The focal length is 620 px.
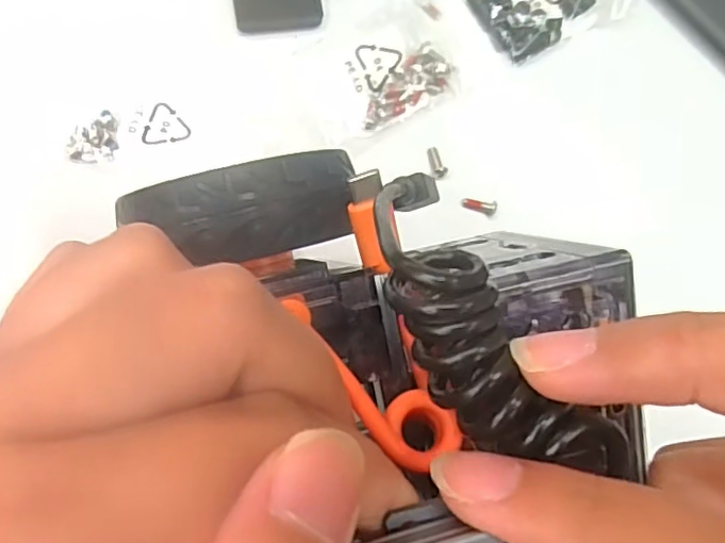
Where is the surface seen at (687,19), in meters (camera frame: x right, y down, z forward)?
(0.144, -0.112, 0.305)

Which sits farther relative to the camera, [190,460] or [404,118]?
[404,118]

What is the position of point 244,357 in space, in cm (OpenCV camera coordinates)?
(-1.7, 1.2, 8.6)

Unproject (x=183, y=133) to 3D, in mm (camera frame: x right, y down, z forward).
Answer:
(-73, -55, 246)

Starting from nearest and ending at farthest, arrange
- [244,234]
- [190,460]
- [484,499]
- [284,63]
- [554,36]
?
[190,460] → [484,499] → [244,234] → [284,63] → [554,36]

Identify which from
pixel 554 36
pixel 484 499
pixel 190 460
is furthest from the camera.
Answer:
pixel 554 36

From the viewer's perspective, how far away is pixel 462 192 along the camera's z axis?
0.899 feet

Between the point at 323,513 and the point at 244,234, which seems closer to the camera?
the point at 323,513

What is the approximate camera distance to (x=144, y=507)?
70 mm

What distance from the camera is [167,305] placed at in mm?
81

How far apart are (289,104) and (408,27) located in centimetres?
7.0

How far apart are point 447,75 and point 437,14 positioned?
3.2cm

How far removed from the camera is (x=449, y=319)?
105 millimetres

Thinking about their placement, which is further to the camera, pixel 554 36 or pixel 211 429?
pixel 554 36

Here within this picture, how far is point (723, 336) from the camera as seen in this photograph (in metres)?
0.092

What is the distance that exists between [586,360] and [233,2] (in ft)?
0.770

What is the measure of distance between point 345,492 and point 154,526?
2.6 centimetres

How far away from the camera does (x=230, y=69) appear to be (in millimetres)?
255

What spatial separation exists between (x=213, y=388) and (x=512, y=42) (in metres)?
0.248

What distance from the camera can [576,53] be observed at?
0.301m

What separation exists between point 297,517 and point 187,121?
204 millimetres

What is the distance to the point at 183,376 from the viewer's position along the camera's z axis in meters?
0.081

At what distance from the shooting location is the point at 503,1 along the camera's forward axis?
292 millimetres
